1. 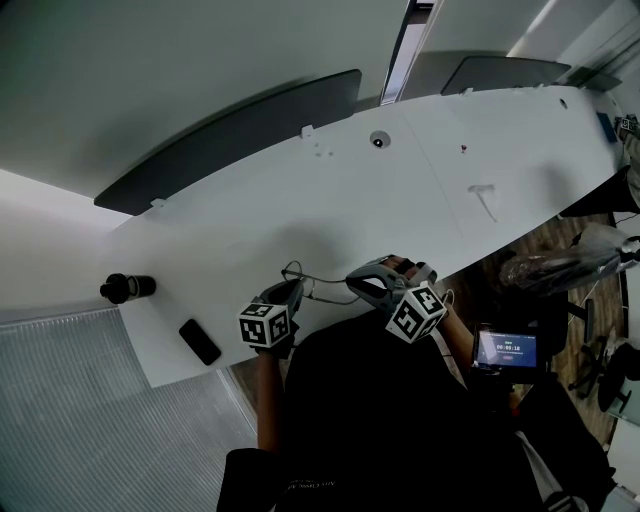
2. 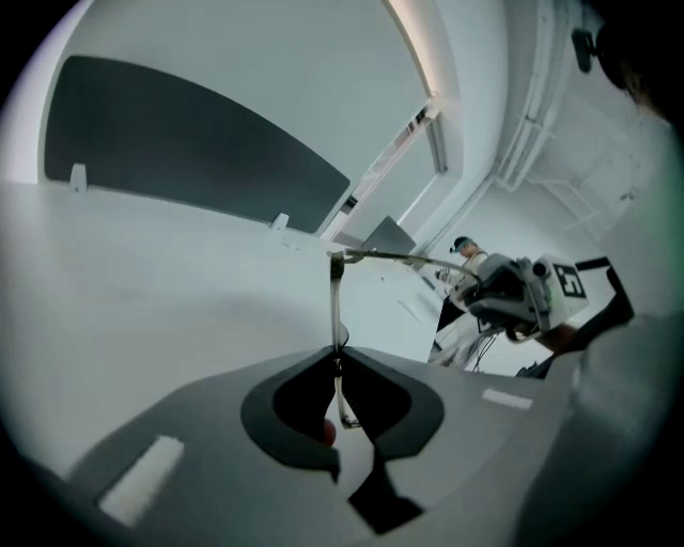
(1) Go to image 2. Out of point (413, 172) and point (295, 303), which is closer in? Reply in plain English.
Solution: The closer one is point (295, 303).
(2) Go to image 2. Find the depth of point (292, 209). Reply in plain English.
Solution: Point (292, 209) sits about 47.7 centimeters away.
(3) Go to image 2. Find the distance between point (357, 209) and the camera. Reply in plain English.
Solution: It's about 112.7 centimeters away.
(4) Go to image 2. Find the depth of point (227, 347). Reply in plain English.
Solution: 17.4 centimeters or so.
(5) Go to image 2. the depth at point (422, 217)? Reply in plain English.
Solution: 164.5 centimeters.
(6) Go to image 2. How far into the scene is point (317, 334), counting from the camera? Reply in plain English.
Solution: Around 29.4 centimeters.
